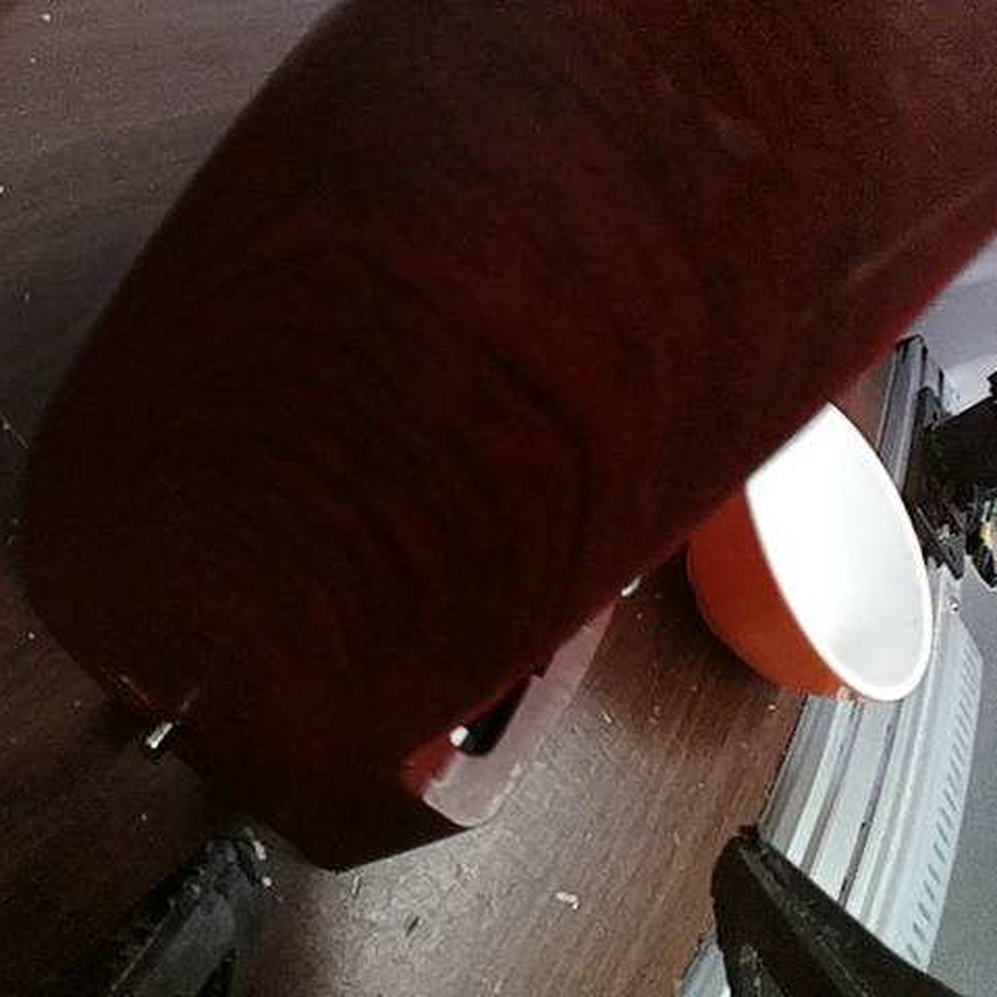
What is the distance that the fingertips are from the bowl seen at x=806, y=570? Roughly is fine.
Distance from the claw tips to the bowl is estimated at 21 centimeters.
